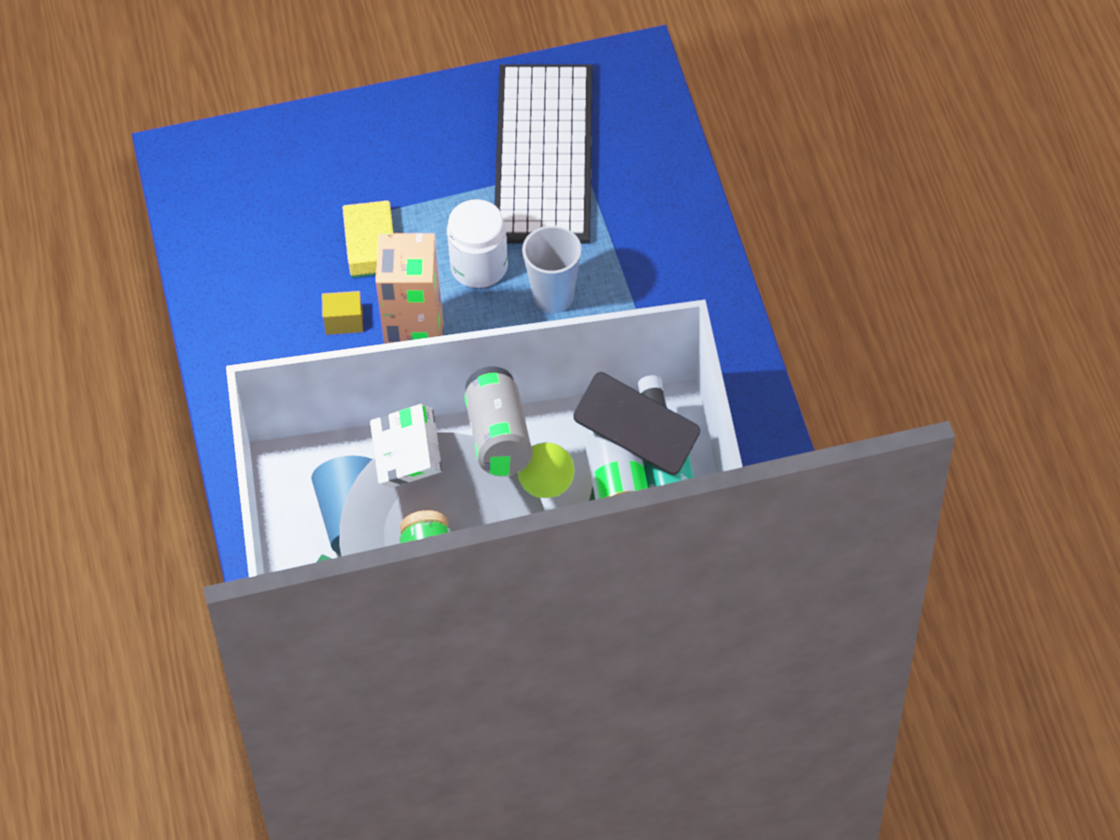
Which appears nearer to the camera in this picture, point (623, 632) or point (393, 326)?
point (623, 632)

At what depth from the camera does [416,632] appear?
293.9 centimetres

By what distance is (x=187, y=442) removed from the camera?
14.562ft

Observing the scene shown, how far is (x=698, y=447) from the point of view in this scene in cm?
354.4

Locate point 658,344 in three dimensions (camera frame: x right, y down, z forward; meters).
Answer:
(0.125, -0.095, 3.518)

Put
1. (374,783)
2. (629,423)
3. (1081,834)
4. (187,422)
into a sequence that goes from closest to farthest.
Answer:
1. (374,783)
2. (629,423)
3. (1081,834)
4. (187,422)

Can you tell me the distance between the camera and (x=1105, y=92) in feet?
15.689

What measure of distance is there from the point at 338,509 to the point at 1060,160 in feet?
5.899

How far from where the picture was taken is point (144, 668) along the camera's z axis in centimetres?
422.3

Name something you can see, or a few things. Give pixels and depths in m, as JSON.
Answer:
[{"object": "jar", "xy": [497, 422], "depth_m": 3.333}, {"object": "phone", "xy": [637, 423], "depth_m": 3.428}]

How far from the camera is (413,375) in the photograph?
11.450ft

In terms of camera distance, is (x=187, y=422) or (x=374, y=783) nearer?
(x=374, y=783)

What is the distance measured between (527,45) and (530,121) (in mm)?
1078

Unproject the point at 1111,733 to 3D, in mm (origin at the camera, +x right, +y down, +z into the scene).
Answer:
(822, 467, 4135)

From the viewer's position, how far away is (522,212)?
12.234 ft

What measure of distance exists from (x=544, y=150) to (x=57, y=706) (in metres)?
1.162

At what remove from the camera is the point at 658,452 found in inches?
134.82

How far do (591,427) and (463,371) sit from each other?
193 millimetres
